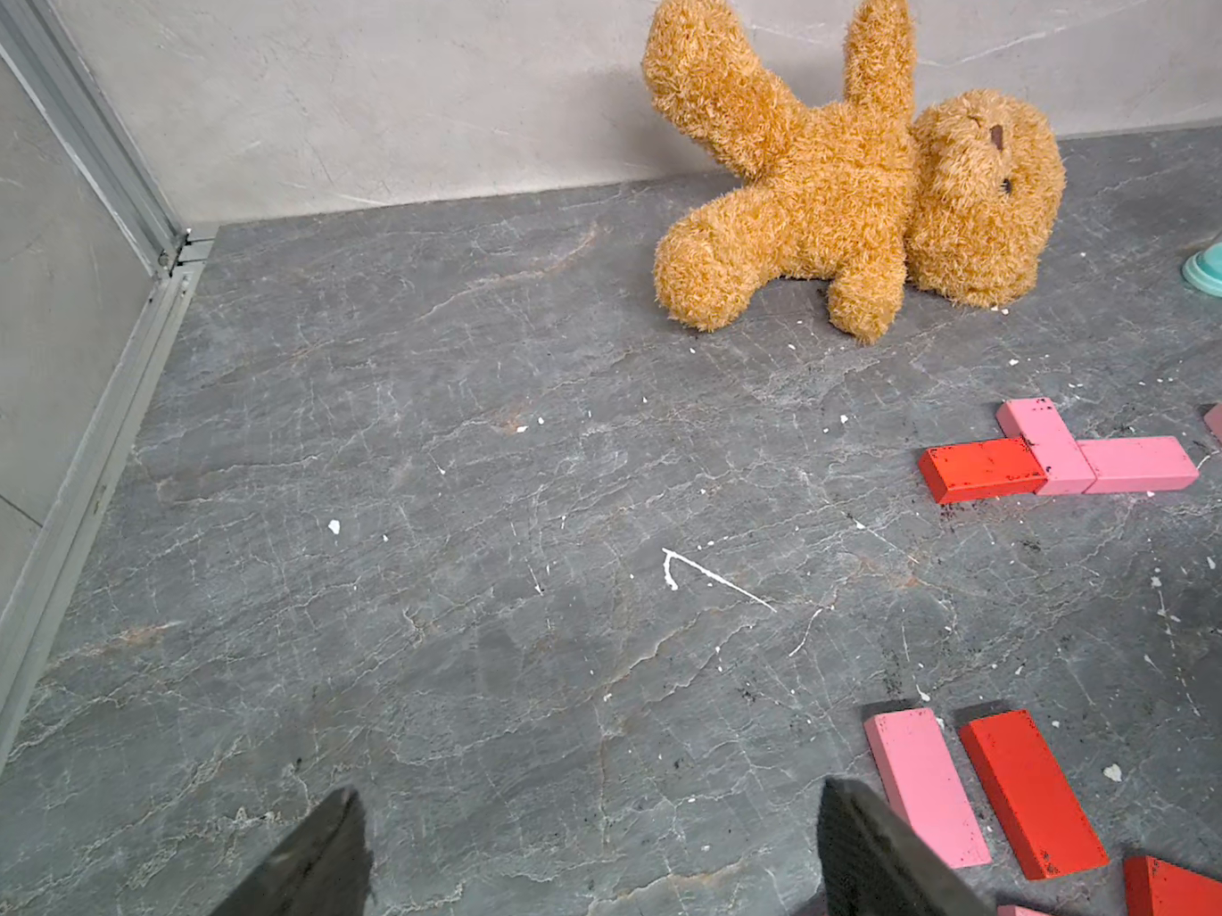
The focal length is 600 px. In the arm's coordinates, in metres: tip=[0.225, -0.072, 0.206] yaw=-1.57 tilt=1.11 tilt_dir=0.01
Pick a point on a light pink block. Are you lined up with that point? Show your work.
Light pink block: at (1028, 420)
Going straight down, the gripper lands at: (610, 910)
Offset right in the image ~ 0.260 m
Offset up in the image ~ 0.233 m
Image right, in the arm's axes = (cos(yaw), sin(yaw)) = (cos(-1.57), sin(-1.57)) = (0.001, -1.000)
Image up, in the arm's axes = (-sin(yaw), cos(yaw)) = (1.000, 0.001)
Move = offset right * image right + offset up * image up = 0.260 * (0.001, -1.000) + 0.233 * (1.000, 0.001) = (0.233, -0.260) m
Target = tip + move = (0.225, -0.072) + (0.233, -0.260) = (0.458, -0.332) m
Length of the move = sqrt(0.233**2 + (-0.260)**2) = 0.349 m
Lined up (within 0.02 m)? 0.349 >= 0.02, so no
